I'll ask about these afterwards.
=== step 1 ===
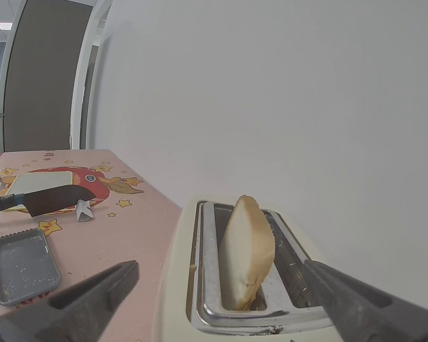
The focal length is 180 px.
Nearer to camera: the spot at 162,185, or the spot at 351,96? The spot at 351,96
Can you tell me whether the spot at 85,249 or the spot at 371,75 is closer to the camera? The spot at 371,75
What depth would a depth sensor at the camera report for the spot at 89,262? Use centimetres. Around 24.8 centimeters
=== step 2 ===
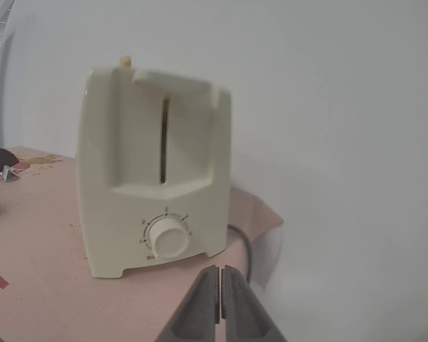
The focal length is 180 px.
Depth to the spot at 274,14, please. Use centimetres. Around 29.1 centimeters
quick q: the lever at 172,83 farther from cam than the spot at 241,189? No
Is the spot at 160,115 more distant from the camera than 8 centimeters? Yes
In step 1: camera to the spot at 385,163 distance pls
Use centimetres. Around 18.5 centimeters
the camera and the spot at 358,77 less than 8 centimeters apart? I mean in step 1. No
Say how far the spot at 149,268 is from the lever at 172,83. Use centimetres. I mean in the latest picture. Around 15.7 centimeters
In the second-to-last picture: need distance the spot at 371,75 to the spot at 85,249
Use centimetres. Around 54.6 centimeters
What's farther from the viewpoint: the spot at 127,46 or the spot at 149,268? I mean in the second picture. The spot at 127,46
